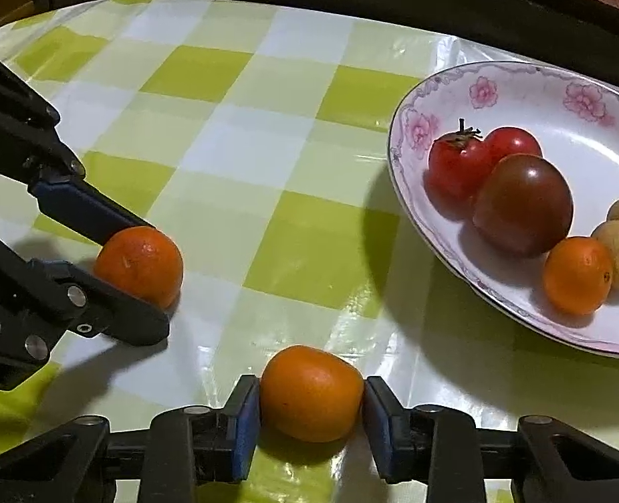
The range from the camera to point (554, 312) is 17.3 centimetres.
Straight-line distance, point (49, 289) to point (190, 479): 7.8 centimetres.
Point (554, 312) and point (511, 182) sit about 5.3 centimetres from each other.
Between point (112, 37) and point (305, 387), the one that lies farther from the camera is point (112, 37).
